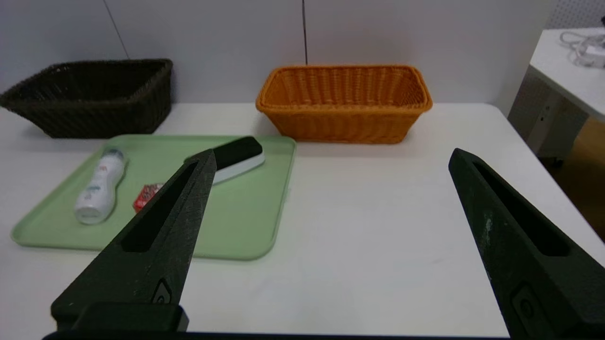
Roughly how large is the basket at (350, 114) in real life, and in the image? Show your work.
True span ~ 28.1 cm
Opposite edges: (256, 104), (432, 104)
Apparent span = 432 - 256 = 176 px
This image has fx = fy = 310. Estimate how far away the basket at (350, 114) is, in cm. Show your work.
Depth = focal length * true span / apparent span = 310 * 28.1 / 176 = 49.5 cm
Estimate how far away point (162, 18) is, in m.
0.615
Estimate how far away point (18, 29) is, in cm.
66.4
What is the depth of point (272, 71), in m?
0.615
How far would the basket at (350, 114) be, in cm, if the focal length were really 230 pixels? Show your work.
Depth = focal length * true span / apparent span = 230 * 28.1 / 176 = 36.7 cm
